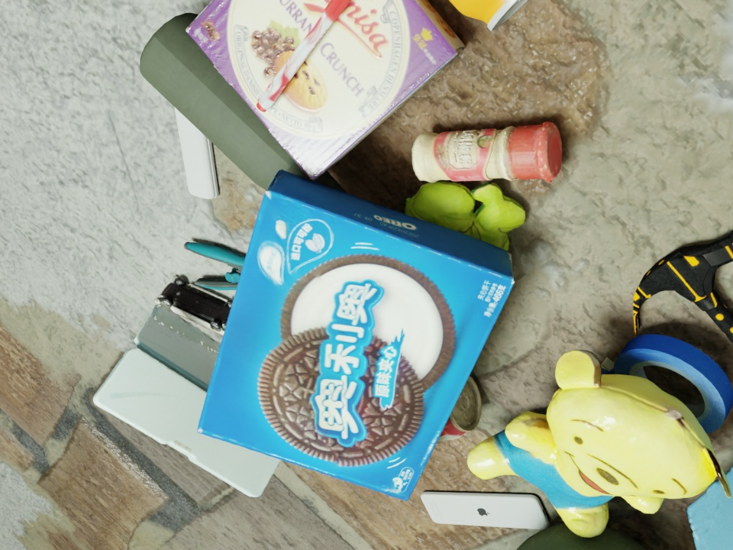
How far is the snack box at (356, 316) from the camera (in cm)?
57.5
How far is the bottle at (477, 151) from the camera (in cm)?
52.4
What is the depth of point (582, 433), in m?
0.54
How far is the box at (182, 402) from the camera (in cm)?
73.4
